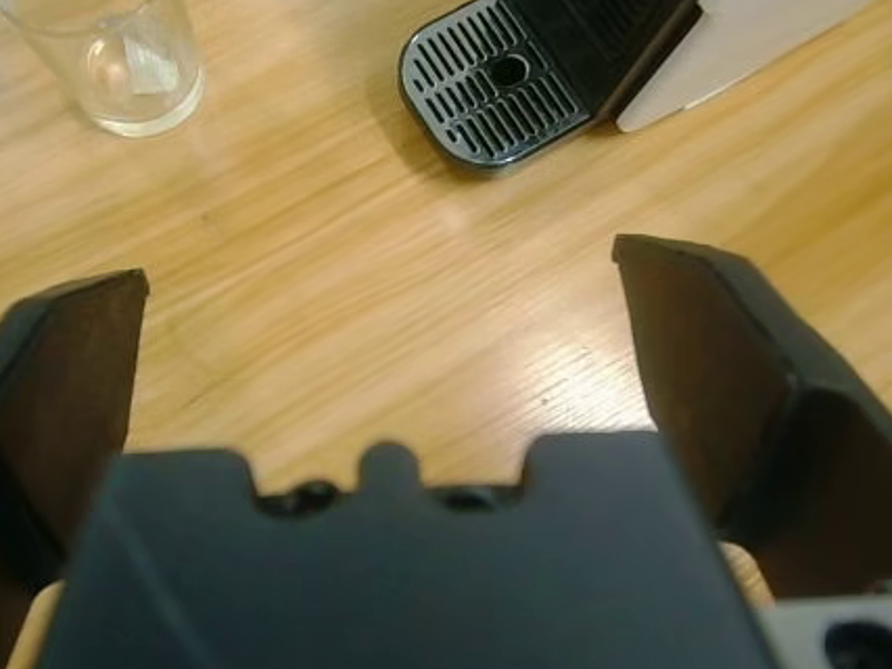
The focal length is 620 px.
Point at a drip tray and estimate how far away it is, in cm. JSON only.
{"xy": [485, 88], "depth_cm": 30.4}
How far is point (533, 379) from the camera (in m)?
0.298
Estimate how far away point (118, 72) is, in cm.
26.2
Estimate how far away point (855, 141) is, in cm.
33.4
